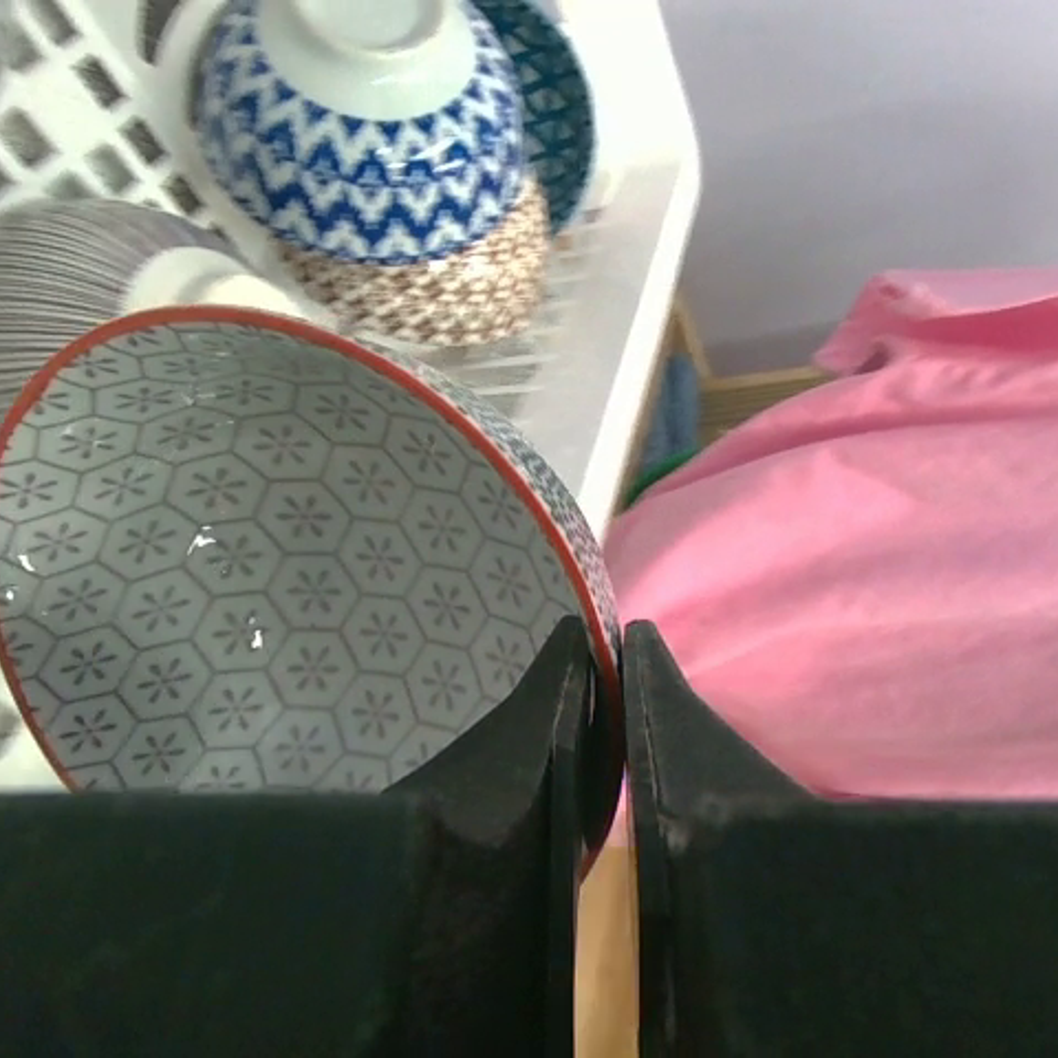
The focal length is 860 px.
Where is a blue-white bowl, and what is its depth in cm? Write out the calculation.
Position in the image: (360, 126)
Endpoints: (197, 132), (523, 132)
Size in the image = 523 − 197 = 326 px
Physical size ≈ 10.9 cm
Distance = focal length × physical size / size in the image = 860 × 10.9 / 326 = 28.8 cm
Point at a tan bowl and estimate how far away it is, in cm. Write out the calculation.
Position in the image: (477, 296)
Endpoints: (330, 309), (545, 250)
Size in the image = √((545 − 330)² + (309 − 250)²) = 223 px
Physical size ≈ 8.8 cm
Distance = focal length × physical size / size in the image = 860 × 8.8 / 223 = 33.9 cm
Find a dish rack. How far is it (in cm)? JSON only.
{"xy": [84, 122], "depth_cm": 26.8}
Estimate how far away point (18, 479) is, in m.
0.148
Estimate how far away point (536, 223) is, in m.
0.344
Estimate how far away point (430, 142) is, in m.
0.273
